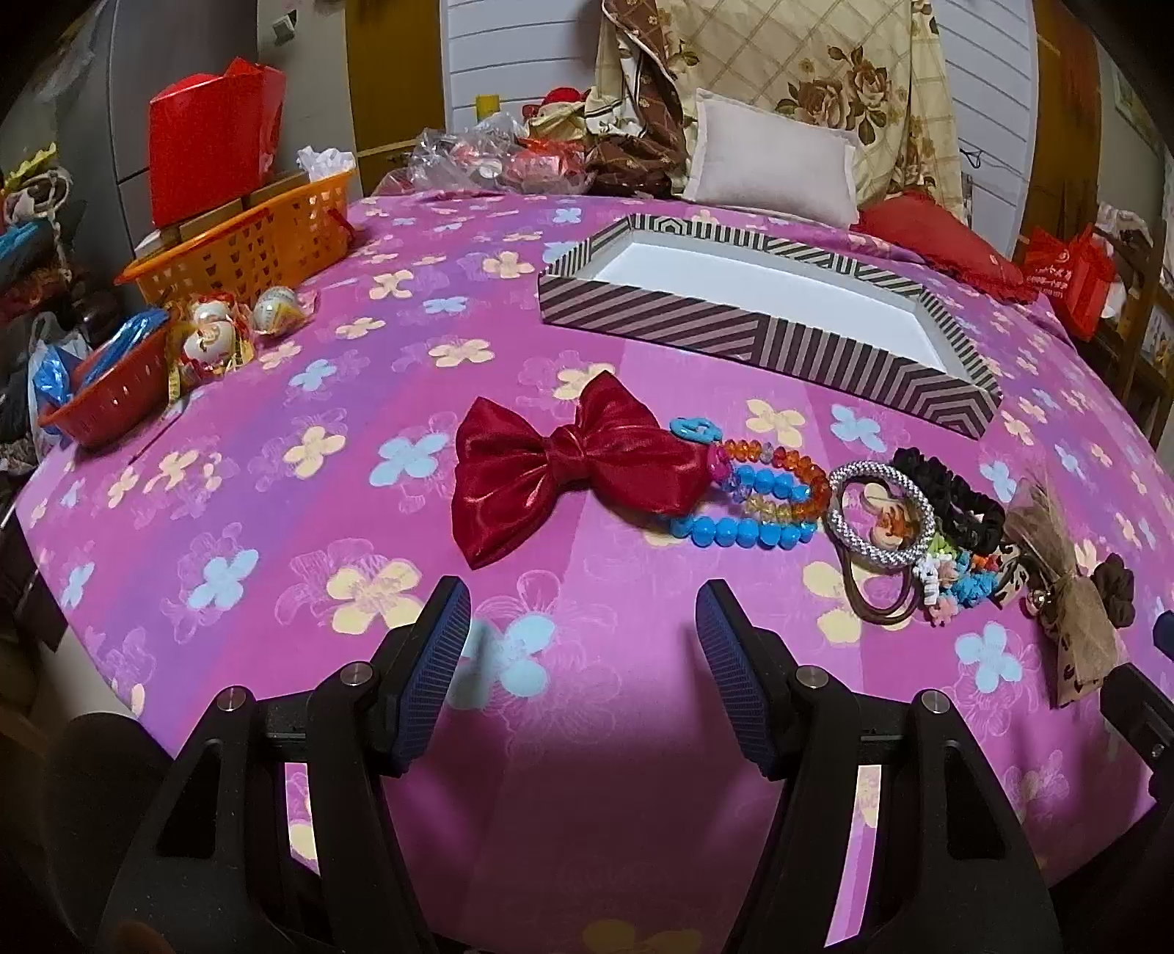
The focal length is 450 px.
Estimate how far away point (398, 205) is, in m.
0.658
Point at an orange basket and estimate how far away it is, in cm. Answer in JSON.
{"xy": [279, 243], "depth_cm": 37.2}
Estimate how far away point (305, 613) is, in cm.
14.7
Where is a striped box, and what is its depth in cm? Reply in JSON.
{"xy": [817, 356], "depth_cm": 23.9}
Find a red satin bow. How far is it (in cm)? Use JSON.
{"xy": [511, 472], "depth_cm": 17.7}
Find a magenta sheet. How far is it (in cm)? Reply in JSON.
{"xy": [585, 806], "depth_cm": 10.4}
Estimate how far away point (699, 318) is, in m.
0.255
